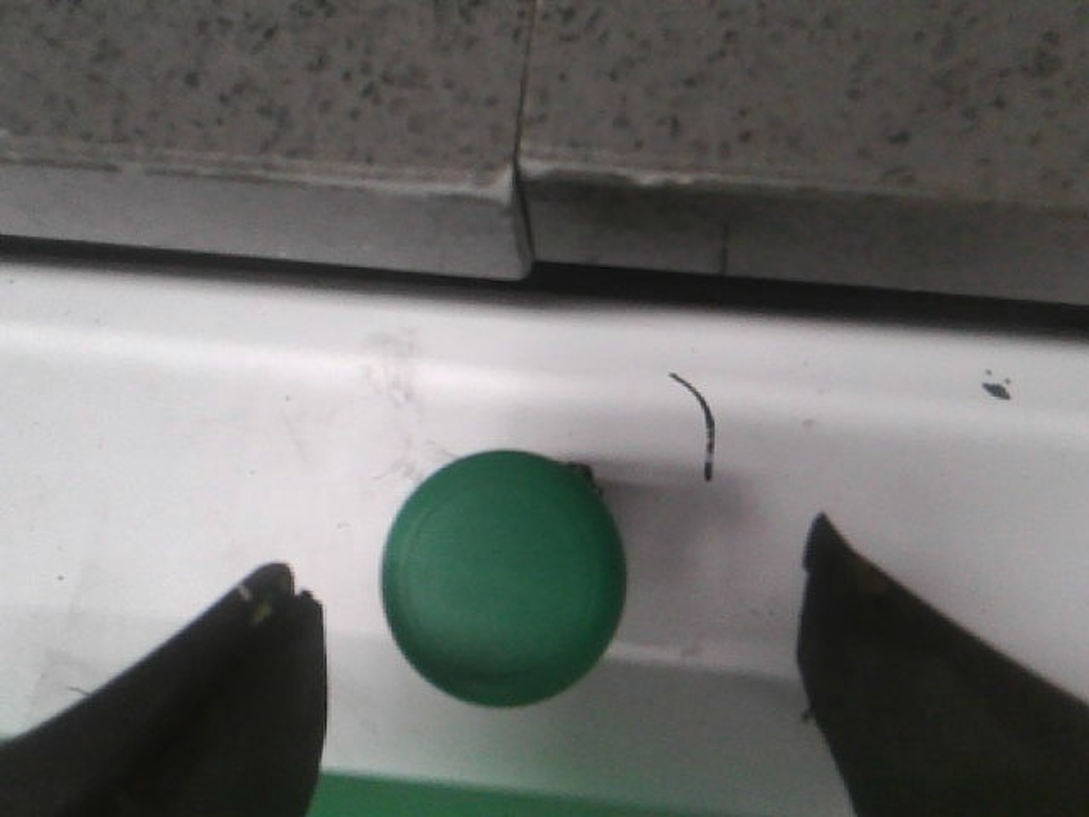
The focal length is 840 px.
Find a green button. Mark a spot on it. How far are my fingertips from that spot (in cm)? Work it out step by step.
Where the fingertips would meet: at (560, 618), depth: about 11.7 cm
Green button: at (504, 554), depth: about 13.1 cm
Forward = object depth - fingertip depth = 13.1 - 11.7 = 1.4 cm
Right of the fingertips: about -0.8 cm
Down from the fingertips: about -0.6 cm
Straight-line distance = sqrt(forward^2 + right^2 + down^2) = sqrt(1.4^2 + (-0.8)^2 + (-0.6)^2) = 1.7 cm
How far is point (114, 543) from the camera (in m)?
0.209
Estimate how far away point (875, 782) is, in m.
0.094
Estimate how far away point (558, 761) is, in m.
0.188
